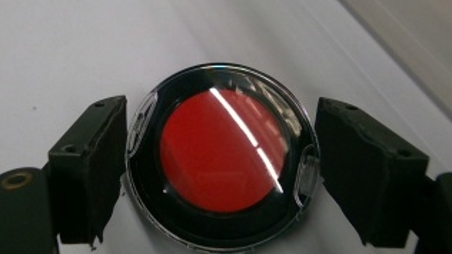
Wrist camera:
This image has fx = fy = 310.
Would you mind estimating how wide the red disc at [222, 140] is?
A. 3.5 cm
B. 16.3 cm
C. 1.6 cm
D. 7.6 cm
A.
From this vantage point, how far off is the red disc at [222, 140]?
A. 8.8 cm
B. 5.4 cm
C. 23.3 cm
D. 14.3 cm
A.
